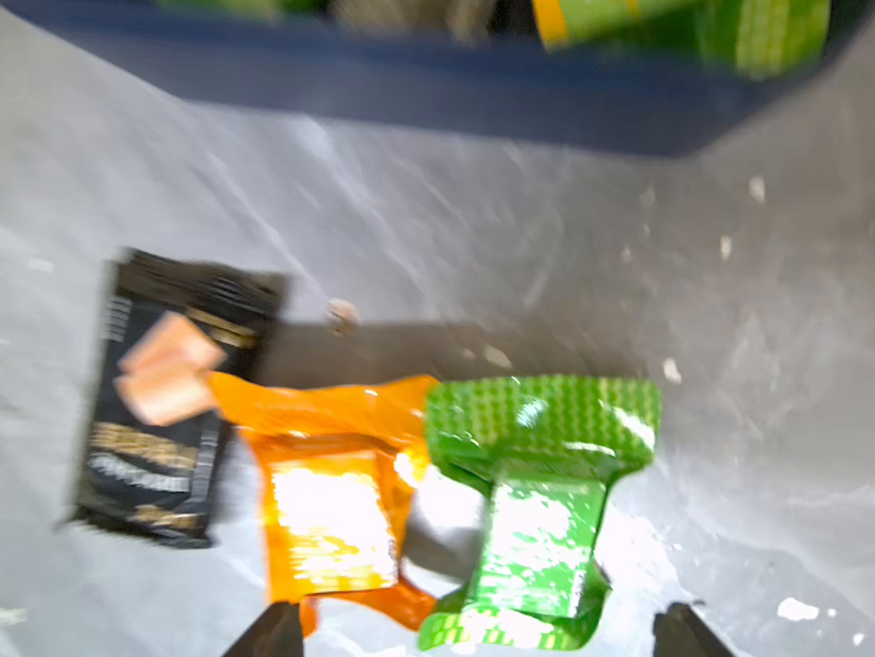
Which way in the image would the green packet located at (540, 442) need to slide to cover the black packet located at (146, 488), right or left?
Left
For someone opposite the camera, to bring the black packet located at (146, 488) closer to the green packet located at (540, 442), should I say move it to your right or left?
Left
